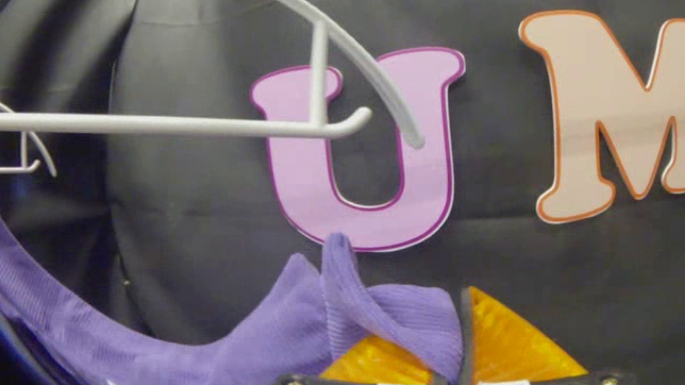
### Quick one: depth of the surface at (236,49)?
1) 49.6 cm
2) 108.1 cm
1)

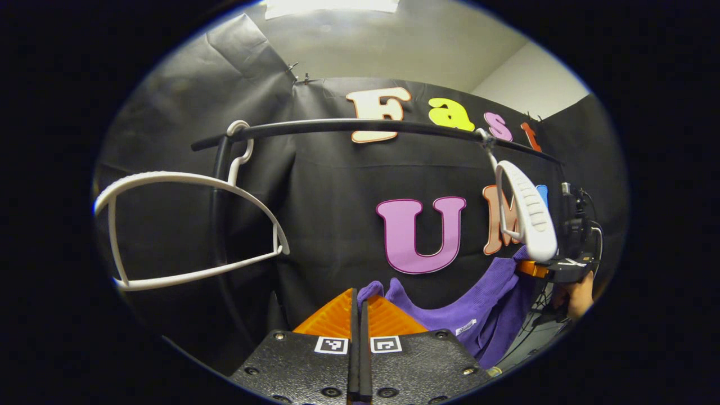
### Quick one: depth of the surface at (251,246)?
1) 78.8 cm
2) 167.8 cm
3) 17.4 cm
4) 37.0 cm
4)

